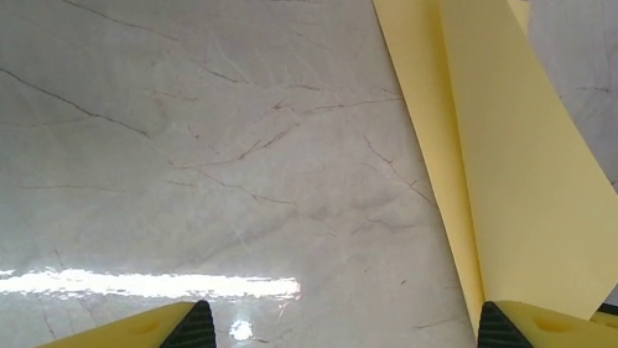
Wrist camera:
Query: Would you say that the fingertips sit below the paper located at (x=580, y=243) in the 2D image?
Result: Yes.
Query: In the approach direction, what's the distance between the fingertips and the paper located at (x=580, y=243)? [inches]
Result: About 2.3 in along the axis.
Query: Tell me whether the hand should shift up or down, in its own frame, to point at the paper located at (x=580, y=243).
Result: Move down.
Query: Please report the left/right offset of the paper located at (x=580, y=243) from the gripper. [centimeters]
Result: 7.6 cm right.
